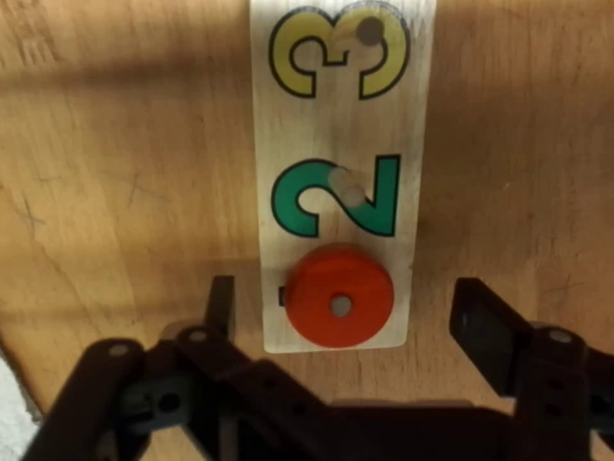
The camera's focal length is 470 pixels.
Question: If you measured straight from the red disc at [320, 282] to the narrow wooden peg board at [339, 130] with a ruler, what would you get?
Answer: Roughly 5.1 centimeters

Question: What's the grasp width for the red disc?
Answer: Roughly 3.7 centimeters

